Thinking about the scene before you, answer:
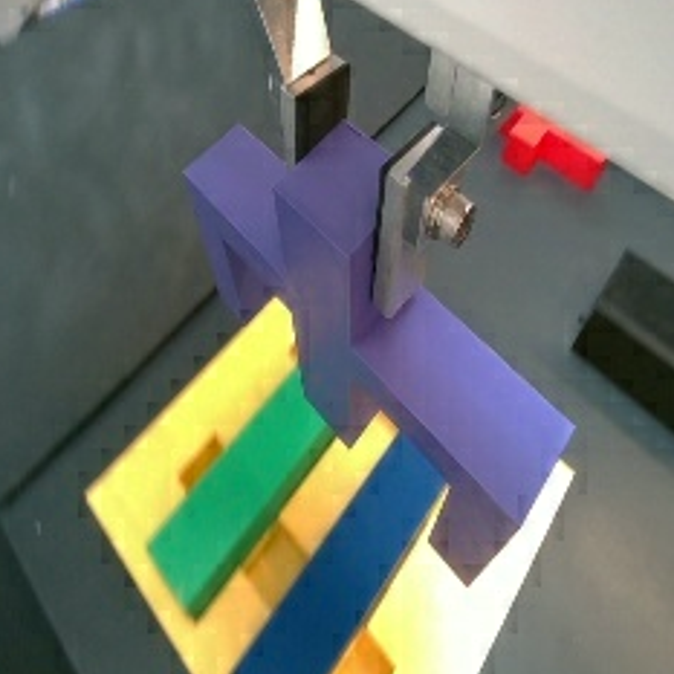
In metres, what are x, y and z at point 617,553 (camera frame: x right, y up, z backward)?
(0.208, -0.121, -0.339)

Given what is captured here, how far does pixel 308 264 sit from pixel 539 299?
361 millimetres

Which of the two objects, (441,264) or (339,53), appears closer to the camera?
(441,264)

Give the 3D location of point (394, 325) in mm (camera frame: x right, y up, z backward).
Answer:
(20, 3, -157)

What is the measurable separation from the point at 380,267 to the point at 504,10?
2.85 inches

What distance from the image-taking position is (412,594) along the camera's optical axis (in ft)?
0.891

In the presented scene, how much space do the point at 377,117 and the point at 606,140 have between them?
0.500 meters

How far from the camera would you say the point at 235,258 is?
211 millimetres

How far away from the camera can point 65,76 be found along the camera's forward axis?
0.344 meters

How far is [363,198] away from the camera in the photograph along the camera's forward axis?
134mm

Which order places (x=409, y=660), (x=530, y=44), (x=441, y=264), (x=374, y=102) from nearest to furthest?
(x=530, y=44)
(x=409, y=660)
(x=441, y=264)
(x=374, y=102)

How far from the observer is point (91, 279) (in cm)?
36.1

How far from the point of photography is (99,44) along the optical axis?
0.357 meters

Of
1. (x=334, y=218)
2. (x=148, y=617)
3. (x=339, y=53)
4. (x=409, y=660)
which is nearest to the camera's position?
(x=334, y=218)

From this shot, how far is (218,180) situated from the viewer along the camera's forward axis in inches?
7.40

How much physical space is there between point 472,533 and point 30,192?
1.170ft

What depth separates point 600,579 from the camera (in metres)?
0.330

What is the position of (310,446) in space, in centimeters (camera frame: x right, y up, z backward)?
(-1.6, -5.2, -28.4)

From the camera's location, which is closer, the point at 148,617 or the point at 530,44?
the point at 530,44

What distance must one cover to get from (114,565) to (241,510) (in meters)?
0.130

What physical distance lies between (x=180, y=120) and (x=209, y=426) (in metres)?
0.215

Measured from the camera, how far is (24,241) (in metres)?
0.333
